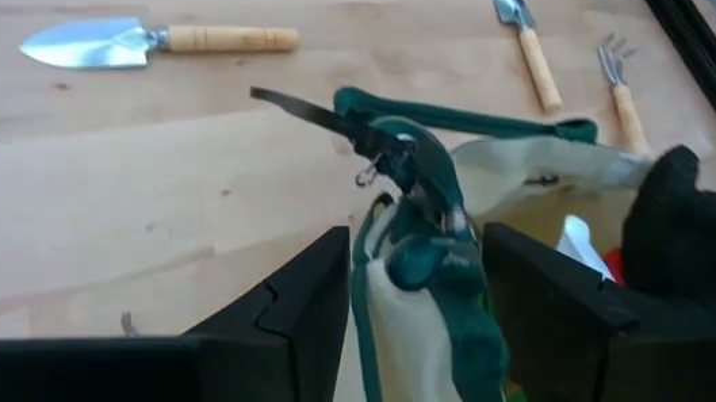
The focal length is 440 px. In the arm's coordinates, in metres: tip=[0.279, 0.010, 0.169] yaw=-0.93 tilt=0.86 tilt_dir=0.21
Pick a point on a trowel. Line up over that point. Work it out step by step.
Trowel: pixel (91, 43)
Going straight down, the gripper lands at: (258, 304)
Offset right in the picture ~ -0.122 m
Offset up in the picture ~ 0.154 m
Picture right, in the arm's axes = (cos(yaw), sin(yaw)) = (cos(-0.93), sin(-0.93)) = (0.598, -0.802)
Picture up, in the arm's axes = (-sin(yaw), cos(yaw)) = (0.802, 0.598)
Move = offset right * picture right + offset up * picture up = -0.122 * (0.598, -0.802) + 0.154 * (0.802, 0.598) = (0.051, 0.190) m
Goal = tip + move = (0.279, 0.010) + (0.051, 0.190) = (0.330, 0.200) m
Distance to move = sqrt(0.051**2 + 0.190**2) = 0.197 m
Lined up before the move (within 0.02 m)? 0.197 >= 0.02, so no
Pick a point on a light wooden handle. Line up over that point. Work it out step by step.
Light wooden handle: pixel (632, 130)
Going straight down, the gripper lands at: (258, 304)
Offset right in the picture ~ 0.362 m
Offset up in the picture ~ 0.186 m
Picture right, in the arm's axes = (cos(yaw), sin(yaw)) = (cos(-0.93), sin(-0.93)) = (0.598, -0.802)
Picture up, in the arm's axes = (-sin(yaw), cos(yaw)) = (0.802, 0.598)
Move = offset right * picture right + offset up * picture up = 0.362 * (0.598, -0.802) + 0.186 * (0.802, 0.598) = (0.366, -0.179) m
Goal = tip + move = (0.279, 0.010) + (0.366, -0.179) = (0.645, -0.169) m
Distance to move = sqrt(0.366**2 + (-0.179)**2) = 0.407 m
Lined up before the move (within 0.02 m)? 0.407 >= 0.02, so no
